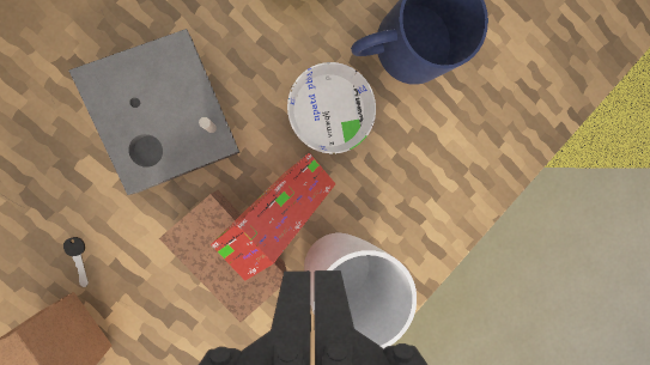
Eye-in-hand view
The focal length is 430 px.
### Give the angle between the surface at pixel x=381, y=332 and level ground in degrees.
90

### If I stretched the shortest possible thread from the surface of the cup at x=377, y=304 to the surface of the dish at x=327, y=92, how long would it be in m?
0.081

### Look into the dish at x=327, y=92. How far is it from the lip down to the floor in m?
0.019

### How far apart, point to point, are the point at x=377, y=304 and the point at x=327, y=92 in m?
0.215

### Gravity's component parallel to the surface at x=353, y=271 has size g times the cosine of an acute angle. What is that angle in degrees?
90

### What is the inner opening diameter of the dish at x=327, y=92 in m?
0.084

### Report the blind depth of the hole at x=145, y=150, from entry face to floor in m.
0.018

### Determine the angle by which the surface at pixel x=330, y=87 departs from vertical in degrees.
90

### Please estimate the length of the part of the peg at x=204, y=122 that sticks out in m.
0.052

